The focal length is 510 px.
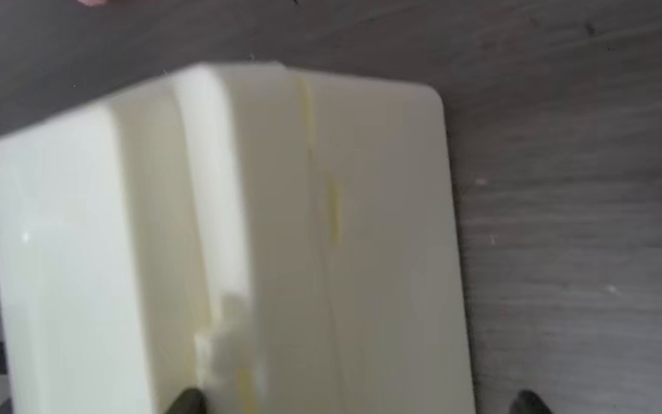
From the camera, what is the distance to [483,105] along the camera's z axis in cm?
15.0

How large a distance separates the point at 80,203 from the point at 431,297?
0.090 m

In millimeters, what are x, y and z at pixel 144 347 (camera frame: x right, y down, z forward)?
(-34, 24, 106)

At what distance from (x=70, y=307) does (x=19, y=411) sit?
49 millimetres

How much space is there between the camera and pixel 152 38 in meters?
0.276

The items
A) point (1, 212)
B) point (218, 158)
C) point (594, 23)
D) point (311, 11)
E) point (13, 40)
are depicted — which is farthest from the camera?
point (13, 40)

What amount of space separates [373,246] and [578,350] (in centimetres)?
6.8

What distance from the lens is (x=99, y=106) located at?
10.8cm

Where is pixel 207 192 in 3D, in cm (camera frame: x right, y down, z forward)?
(-2.3, -0.3, 10.4)

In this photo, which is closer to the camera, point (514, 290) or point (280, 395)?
point (280, 395)

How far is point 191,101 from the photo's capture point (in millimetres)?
104

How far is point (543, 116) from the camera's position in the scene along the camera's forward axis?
0.138m

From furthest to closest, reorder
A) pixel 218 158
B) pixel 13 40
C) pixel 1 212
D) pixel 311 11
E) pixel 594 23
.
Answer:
pixel 13 40 > pixel 311 11 > pixel 1 212 > pixel 594 23 > pixel 218 158

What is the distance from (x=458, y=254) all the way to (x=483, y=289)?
0.013 m

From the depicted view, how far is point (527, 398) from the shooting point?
8.7 centimetres

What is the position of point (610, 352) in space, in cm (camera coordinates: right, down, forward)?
(7.6, 3.6, 13.8)

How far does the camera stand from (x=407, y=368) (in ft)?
0.446

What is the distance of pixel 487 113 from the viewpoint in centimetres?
15.0

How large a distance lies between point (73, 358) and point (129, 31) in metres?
0.212

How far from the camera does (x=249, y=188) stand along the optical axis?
101 mm

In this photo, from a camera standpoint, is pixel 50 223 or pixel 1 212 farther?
pixel 1 212

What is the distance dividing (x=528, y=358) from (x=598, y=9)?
0.315 feet

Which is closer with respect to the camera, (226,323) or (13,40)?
(226,323)
